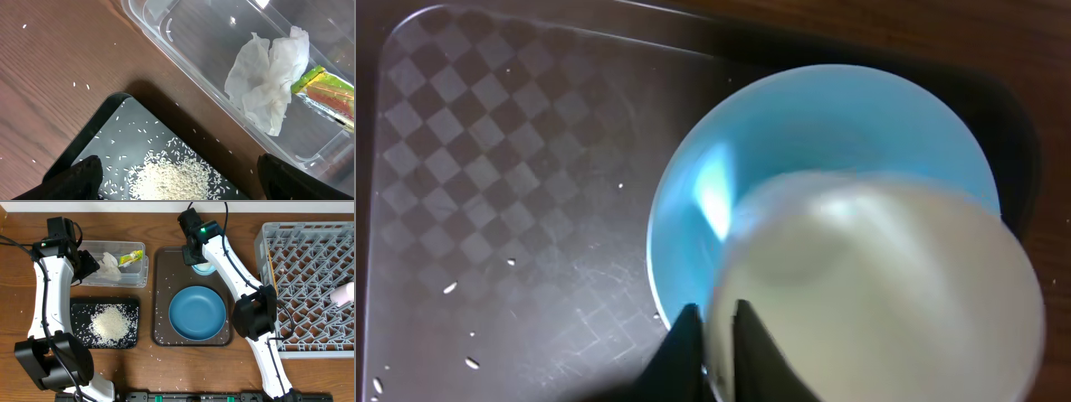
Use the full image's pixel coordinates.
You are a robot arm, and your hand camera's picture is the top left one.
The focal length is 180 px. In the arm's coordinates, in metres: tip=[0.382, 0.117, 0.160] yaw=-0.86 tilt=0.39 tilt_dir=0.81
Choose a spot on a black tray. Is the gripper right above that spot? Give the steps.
Black tray: pixel (94, 139)
Going straight down, the gripper lands at: (181, 115)
Offset right in the picture ≈ -0.133 m
Offset up in the picture ≈ -0.038 m
Picture right, in the arm's axes = (cos(yaw), sin(yaw)) = (cos(-0.86), sin(-0.86)) = (0.652, -0.758)
Picture up, in the arm's axes = (-sin(yaw), cos(yaw)) = (0.758, 0.652)
Move = offset right · picture right + offset up · picture up = -0.133 · (0.652, -0.758) + (-0.038) · (0.758, 0.652) = (-0.116, 0.076) m
New position = tip + move = (0.382, 0.117) + (-0.116, 0.076) = (0.266, 0.193) m
Length of the move = √((-0.116)² + 0.076²) = 0.139 m
Lined up (within 0.02 m)? 0.139 ≥ 0.02, so no
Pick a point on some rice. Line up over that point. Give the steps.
Rice: pixel (171, 178)
Going straight down, the gripper lands at: (181, 115)
Offset right in the picture ≈ -0.015 m
Offset up in the picture ≈ -0.095 m
Picture right, in the arm's axes = (cos(yaw), sin(yaw)) = (cos(-0.86), sin(-0.86)) = (0.652, -0.758)
Picture up, in the arm's axes = (-sin(yaw), cos(yaw)) = (0.758, 0.652)
Move = offset right · picture right + offset up · picture up = -0.015 · (0.652, -0.758) + (-0.095) · (0.758, 0.652) = (-0.082, -0.051) m
New position = tip + move = (0.382, 0.117) + (-0.082, -0.051) = (0.300, 0.066) m
Length of the move = √((-0.082)² + (-0.051)²) = 0.097 m
Lined up to begin with (within 0.02 m)? 0.097 ≥ 0.02, so no
